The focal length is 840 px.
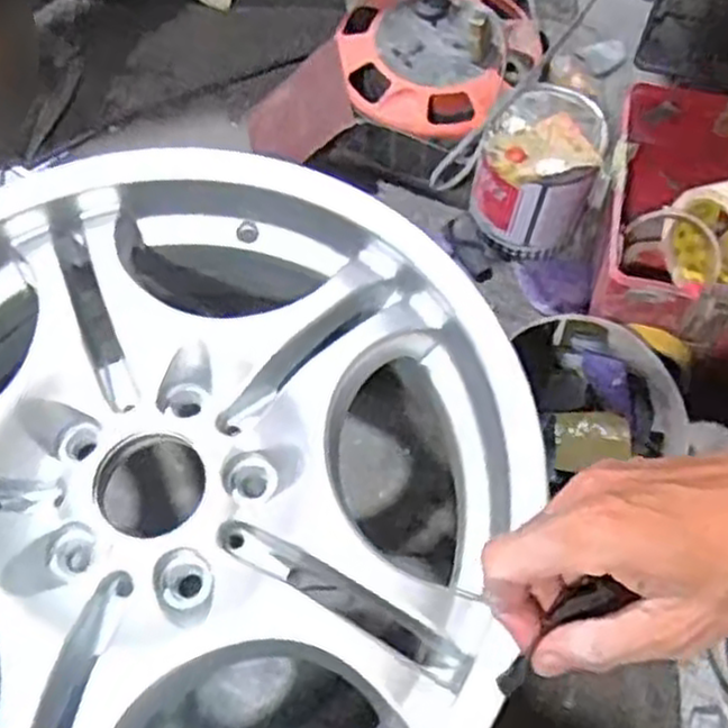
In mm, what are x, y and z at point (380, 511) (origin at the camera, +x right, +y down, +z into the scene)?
(13, 119, 692)

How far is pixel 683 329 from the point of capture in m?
0.658

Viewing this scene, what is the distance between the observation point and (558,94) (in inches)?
27.24

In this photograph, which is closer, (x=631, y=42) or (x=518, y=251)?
(x=518, y=251)

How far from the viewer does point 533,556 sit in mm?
357

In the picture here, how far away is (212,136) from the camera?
2.723 feet

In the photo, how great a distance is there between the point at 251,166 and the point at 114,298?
0.130 metres

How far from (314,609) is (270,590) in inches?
1.07

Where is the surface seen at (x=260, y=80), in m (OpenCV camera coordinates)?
(-0.105, -0.286, 0.834)

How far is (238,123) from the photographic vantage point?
82.9cm

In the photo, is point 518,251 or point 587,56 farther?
point 587,56

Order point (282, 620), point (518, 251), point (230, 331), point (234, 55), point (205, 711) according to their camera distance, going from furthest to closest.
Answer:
point (234, 55) > point (518, 251) > point (205, 711) > point (230, 331) > point (282, 620)

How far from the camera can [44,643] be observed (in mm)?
474

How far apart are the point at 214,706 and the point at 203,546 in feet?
0.607

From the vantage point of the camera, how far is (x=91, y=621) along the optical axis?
502 millimetres

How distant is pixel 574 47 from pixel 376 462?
492 millimetres

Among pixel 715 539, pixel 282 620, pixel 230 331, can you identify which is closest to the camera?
pixel 715 539

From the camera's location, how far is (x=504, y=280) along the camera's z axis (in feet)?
2.517

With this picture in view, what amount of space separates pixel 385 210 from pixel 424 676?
11.28 inches

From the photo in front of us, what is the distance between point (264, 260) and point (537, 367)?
250mm

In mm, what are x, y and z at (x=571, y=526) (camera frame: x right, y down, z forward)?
(84, 66, 349)

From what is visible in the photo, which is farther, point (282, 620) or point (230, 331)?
point (230, 331)

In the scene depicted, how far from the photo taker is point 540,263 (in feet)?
2.526
